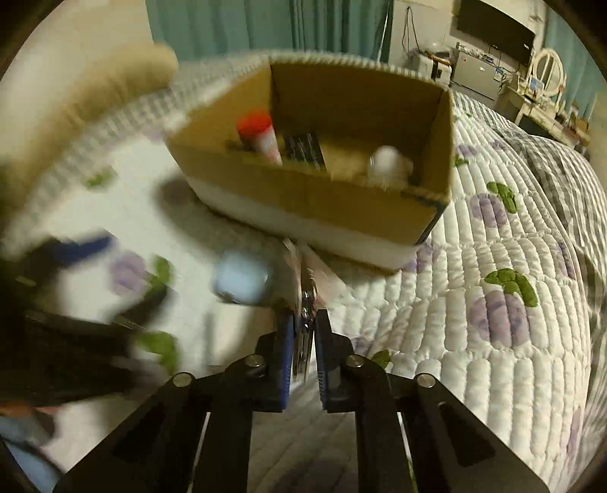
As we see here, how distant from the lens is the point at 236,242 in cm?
22.7

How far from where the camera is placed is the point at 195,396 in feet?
0.197

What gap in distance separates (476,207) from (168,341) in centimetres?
32.1

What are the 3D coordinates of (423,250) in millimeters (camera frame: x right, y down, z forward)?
(113, -3, 200)

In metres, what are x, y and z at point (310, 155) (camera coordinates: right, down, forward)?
(0.009, -0.122, 0.270)

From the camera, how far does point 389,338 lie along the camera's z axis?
0.480 ft

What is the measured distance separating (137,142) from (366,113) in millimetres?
304

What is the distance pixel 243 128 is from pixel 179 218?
0.389 feet

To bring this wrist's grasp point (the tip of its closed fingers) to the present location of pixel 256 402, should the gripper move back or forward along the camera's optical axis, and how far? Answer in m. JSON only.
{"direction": "back", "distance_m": 0.069}

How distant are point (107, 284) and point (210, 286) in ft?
0.335

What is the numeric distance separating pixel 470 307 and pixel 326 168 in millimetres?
212

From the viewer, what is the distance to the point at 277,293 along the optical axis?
0.657 ft

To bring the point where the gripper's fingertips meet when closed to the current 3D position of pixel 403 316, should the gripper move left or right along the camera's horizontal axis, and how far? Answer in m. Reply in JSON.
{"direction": "right", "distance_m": 0.073}

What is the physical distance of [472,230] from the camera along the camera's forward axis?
186mm

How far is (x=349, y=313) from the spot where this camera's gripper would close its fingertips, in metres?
0.070

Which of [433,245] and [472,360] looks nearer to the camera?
[472,360]

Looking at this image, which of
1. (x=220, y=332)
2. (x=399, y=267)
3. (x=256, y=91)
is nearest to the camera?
(x=220, y=332)

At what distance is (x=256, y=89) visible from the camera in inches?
9.38

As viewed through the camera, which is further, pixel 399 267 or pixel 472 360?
pixel 399 267

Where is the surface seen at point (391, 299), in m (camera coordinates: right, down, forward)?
(0.074, 0.038, 0.183)

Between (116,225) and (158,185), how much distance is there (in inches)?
2.85

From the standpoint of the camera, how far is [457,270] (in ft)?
0.516

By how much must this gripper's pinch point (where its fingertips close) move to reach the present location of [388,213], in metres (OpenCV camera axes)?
(0.051, -0.061, 0.004)

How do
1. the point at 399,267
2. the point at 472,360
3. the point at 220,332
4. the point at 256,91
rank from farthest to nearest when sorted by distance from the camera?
the point at 256,91, the point at 399,267, the point at 220,332, the point at 472,360

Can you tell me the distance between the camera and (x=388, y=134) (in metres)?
0.259

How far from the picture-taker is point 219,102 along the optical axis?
0.656ft

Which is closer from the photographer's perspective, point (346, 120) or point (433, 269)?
point (433, 269)
